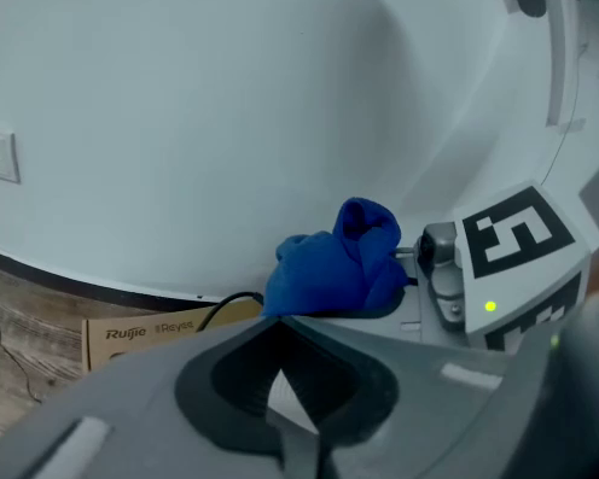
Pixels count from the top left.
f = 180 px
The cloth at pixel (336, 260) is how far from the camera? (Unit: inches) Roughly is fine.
Roughly 5 in from the viewpoint.
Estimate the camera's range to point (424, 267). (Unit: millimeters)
Roughly 125 mm.
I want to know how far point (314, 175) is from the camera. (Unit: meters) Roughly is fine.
Maybe 0.33 m.
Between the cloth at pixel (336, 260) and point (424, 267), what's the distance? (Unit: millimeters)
approx 67 mm
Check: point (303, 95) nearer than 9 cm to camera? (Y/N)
N
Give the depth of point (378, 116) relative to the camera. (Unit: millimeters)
It's roughly 290 mm from the lens.
